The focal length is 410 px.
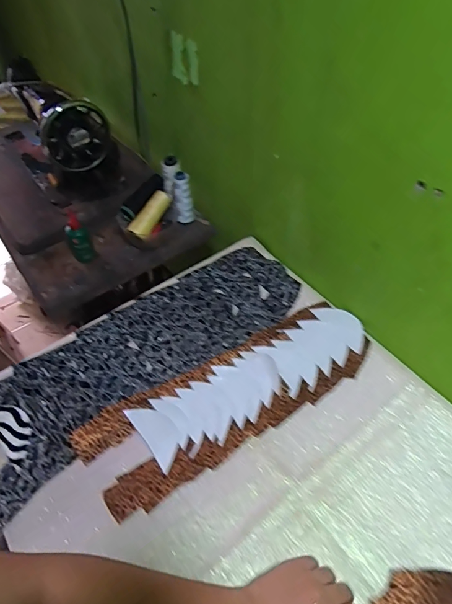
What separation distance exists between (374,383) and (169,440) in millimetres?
334

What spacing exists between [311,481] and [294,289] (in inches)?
13.49

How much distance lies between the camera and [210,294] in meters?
0.763

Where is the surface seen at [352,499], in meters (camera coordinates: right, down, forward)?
(0.170, 0.265, 0.549)

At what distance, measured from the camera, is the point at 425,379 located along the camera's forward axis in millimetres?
684

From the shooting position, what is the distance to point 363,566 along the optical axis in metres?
0.498

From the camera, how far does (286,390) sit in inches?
25.09

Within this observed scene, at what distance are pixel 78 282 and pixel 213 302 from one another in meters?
0.272

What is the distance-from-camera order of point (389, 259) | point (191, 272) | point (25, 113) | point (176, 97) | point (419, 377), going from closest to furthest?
point (389, 259), point (419, 377), point (191, 272), point (176, 97), point (25, 113)

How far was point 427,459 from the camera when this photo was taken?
571mm

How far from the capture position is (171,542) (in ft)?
1.685

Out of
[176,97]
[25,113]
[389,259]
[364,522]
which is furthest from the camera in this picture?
[25,113]

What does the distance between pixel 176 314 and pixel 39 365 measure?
0.237 meters

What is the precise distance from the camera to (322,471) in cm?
56.9

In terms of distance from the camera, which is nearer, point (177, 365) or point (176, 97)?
point (177, 365)

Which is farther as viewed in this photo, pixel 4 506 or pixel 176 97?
pixel 176 97

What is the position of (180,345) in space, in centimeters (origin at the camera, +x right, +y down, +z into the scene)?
(-7.8, 7.4, 70.0)

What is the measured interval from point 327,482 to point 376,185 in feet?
1.354

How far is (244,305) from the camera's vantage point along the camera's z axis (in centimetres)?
75.4

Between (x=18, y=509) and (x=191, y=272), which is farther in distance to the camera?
(x=191, y=272)

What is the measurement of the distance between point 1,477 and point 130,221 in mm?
501

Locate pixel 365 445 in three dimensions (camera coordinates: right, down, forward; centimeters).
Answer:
(20.1, 20.7, 58.9)

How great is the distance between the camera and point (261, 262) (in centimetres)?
81.6
